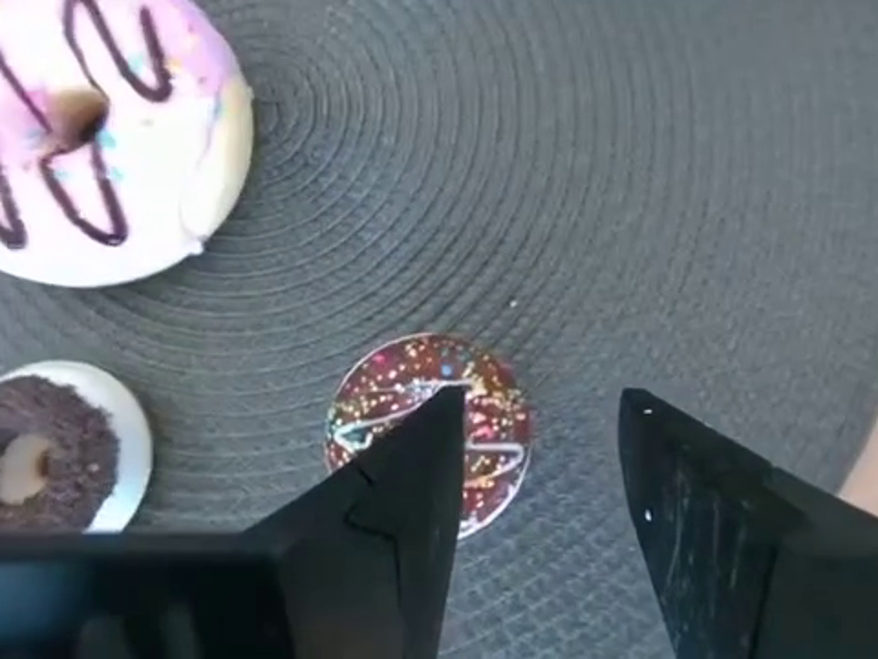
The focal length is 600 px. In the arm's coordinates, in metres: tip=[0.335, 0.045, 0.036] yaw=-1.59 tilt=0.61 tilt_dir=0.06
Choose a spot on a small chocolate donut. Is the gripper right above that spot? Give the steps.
Small chocolate donut: at (24, 456)
Where the gripper would land: (544, 443)
Offset right in the image ≈ -0.119 m
Offset up in the image ≈ -0.005 m
Image right, in the arm's axes = (cos(yaw), sin(yaw)) = (cos(-1.59), sin(-1.59)) = (-0.019, -1.000)
Image up, in the arm's axes = (-sin(yaw), cos(yaw)) = (1.000, -0.019)
Move = offset right · image right + offset up · image up = -0.119 · (-0.019, -1.000) + (-0.005) · (1.000, -0.019) = (-0.003, 0.119) m
New position = tip + move = (0.335, 0.045) + (-0.003, 0.119) = (0.332, 0.164) m
Length of the move = √((-0.003)² + 0.119²) = 0.119 m
Lined up (within 0.02 m)? 0.119 ≥ 0.02, so no
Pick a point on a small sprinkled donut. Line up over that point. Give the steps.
Small sprinkled donut: at (494, 418)
Where the gripper would land: (544, 443)
Offset right in the image ≈ -0.011 m
Offset up in the image ≈ 0.005 m
Image right, in the arm's axes = (cos(yaw), sin(yaw)) = (cos(-1.59), sin(-1.59)) = (-0.019, -1.000)
Image up, in the arm's axes = (-sin(yaw), cos(yaw)) = (1.000, -0.019)
Move = offset right · image right + offset up · image up = -0.011 · (-0.019, -1.000) + 0.005 · (1.000, -0.019) = (0.005, 0.011) m
New position = tip + move = (0.335, 0.045) + (0.005, 0.011) = (0.340, 0.056) m
Length of the move = √(0.005² + 0.011²) = 0.012 m
Lined up before moving (within 0.02 m)? 0.012 < 0.02, so yes
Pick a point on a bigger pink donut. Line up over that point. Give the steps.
Bigger pink donut: at (70, 136)
Where the gripper would land: (544, 443)
Offset right in the image ≈ -0.117 m
Offset up in the image ≈ 0.074 m
Image right, in the arm's axes = (cos(yaw), sin(yaw)) = (cos(-1.59), sin(-1.59)) = (-0.019, -1.000)
Image up, in the arm's axes = (-sin(yaw), cos(yaw)) = (1.000, -0.019)
Move = offset right · image right + offset up · image up = -0.117 · (-0.019, -1.000) + 0.074 · (1.000, -0.019) = (0.076, 0.116) m
New position = tip + move = (0.335, 0.045) + (0.076, 0.116) = (0.411, 0.161) m
Length of the move = √(0.076² + 0.116²) = 0.139 m
Lined up before moving (within 0.02 m)? 0.139 ≥ 0.02, so no
